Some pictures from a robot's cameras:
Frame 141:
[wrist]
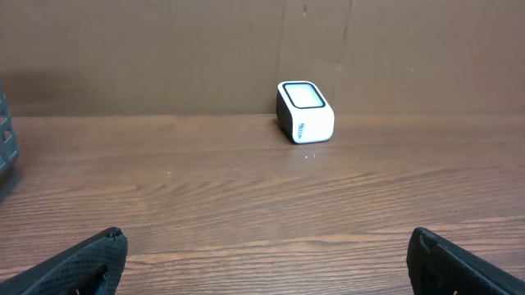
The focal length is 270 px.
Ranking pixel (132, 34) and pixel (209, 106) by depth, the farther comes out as pixel (209, 106).
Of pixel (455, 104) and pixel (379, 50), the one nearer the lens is pixel (379, 50).
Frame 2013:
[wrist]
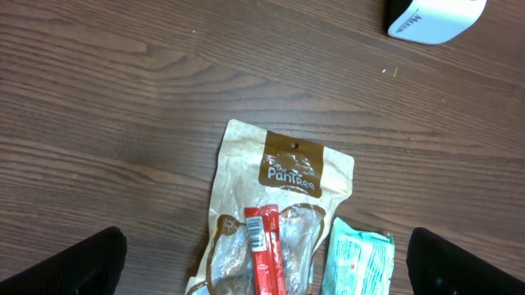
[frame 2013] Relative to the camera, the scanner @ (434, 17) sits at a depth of 293 mm.
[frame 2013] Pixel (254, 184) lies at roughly 265 mm from the camera.
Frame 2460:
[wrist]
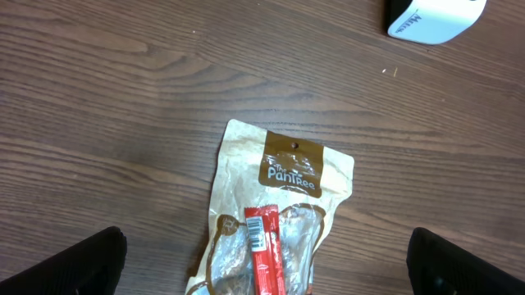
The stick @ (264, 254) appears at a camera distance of 259 mm.
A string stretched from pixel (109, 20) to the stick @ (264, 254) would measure 278 mm.
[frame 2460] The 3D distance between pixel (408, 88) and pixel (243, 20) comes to 225 mm.
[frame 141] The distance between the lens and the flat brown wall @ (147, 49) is 541 mm.
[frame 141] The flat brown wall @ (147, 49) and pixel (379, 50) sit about 511 mm from each other.
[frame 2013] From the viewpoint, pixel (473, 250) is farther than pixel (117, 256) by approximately 273 mm.
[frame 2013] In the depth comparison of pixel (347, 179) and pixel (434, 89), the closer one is pixel (347, 179).
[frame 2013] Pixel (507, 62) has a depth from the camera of 381 mm.
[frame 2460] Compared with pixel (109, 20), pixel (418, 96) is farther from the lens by 81 mm.
